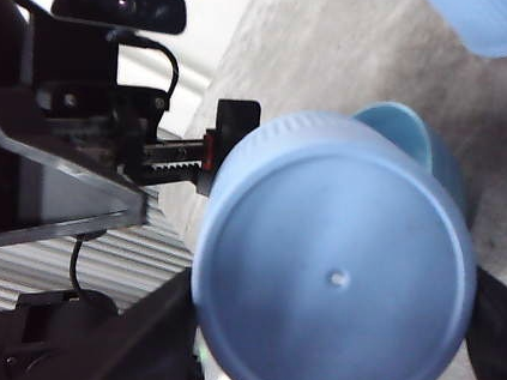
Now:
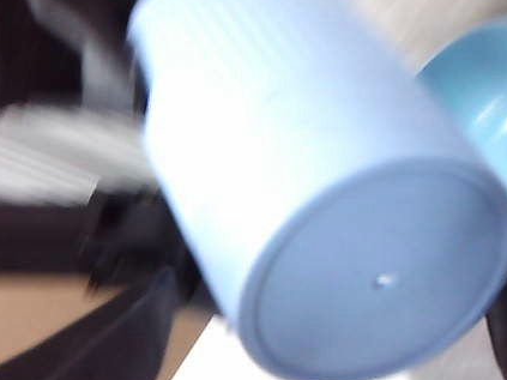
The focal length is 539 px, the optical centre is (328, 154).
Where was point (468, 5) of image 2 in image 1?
[361, 87]
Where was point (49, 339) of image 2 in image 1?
on the gripper
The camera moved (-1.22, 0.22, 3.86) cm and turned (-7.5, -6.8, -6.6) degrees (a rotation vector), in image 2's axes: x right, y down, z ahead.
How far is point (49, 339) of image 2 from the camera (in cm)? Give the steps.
In image 1: it moves with the camera, so can't triangulate
Depth ≈ 8.9 cm
